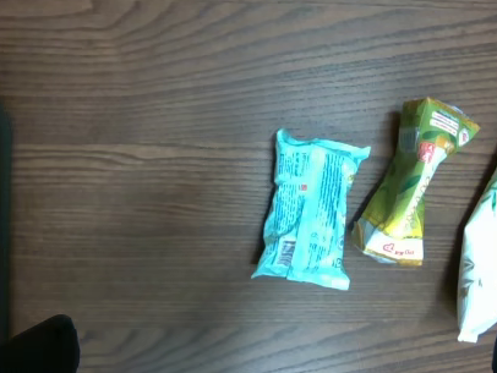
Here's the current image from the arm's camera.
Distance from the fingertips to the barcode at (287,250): 24 centimeters.
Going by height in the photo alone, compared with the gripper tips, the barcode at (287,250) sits higher.
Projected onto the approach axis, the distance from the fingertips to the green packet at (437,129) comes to 22 centimeters.
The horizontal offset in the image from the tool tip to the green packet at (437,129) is 12 centimeters to the right.
